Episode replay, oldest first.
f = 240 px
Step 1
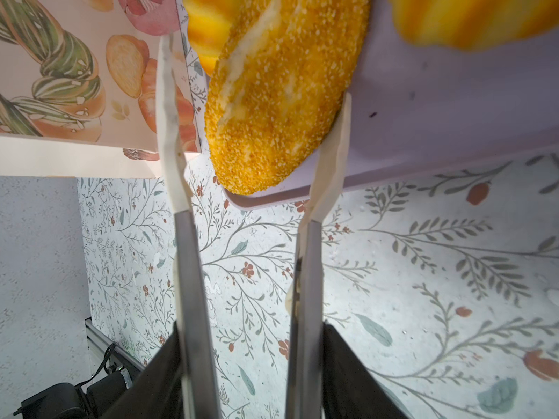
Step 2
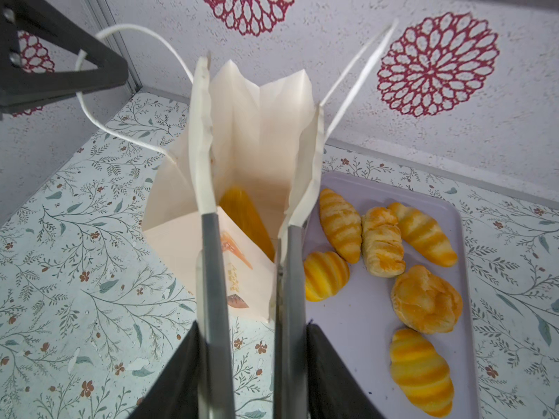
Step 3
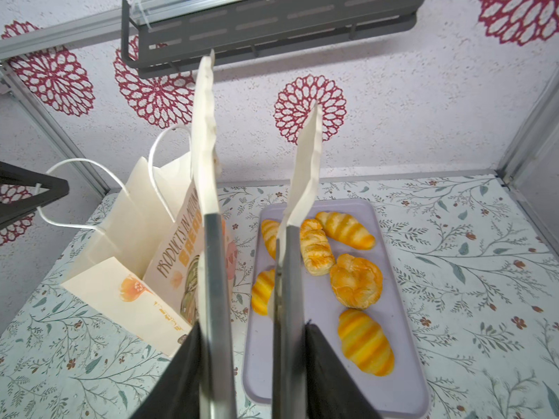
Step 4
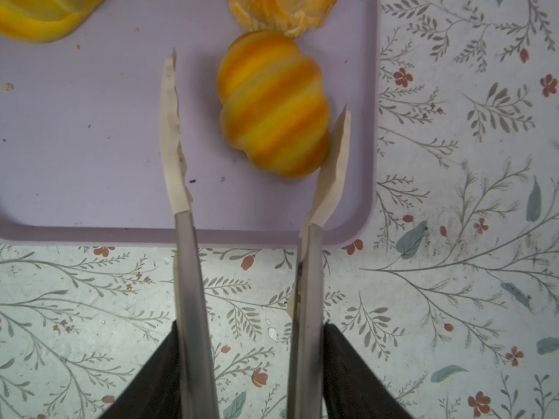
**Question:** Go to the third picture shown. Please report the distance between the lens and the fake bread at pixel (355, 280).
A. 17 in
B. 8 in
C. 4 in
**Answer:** A

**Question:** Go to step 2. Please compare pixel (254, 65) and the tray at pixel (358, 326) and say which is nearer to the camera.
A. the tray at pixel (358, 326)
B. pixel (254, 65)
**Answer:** A

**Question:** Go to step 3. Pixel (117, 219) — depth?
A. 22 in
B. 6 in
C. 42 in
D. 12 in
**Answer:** D

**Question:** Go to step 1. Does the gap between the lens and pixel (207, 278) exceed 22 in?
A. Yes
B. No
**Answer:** B

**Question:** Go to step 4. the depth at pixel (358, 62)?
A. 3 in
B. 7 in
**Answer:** B

